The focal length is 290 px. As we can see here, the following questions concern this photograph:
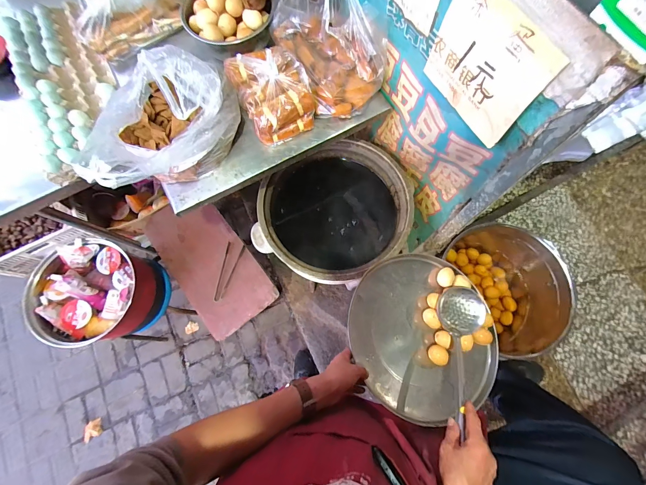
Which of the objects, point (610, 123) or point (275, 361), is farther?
point (275, 361)

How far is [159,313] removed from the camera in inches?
42.16

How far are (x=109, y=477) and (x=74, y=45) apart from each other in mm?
1221

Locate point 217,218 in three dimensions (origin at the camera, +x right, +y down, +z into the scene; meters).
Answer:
(-0.420, -0.097, 1.148)

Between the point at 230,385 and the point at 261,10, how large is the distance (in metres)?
1.446

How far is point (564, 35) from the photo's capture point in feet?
1.117

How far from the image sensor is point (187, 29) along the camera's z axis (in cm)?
72.4

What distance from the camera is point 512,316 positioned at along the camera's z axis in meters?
0.959

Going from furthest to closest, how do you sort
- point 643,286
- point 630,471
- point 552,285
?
point 643,286, point 552,285, point 630,471

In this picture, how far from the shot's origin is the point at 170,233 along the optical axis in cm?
111.6

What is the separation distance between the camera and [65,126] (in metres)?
0.804

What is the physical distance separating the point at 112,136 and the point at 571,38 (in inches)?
28.49

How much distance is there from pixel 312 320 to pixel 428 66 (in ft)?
3.405

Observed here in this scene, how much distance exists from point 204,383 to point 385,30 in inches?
59.89

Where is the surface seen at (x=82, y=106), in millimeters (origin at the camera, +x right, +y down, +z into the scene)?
(-698, -394, 837)

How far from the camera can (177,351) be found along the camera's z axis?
1.402 metres

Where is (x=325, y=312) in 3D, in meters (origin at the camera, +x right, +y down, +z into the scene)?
(0.010, 0.314, 1.294)

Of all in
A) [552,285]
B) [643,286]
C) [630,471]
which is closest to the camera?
[630,471]

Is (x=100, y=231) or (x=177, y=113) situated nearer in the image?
(x=177, y=113)

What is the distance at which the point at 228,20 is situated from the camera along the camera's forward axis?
71.5cm

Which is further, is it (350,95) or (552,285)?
(552,285)

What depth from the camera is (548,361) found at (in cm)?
103.0

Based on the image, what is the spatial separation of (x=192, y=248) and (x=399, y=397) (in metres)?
0.889
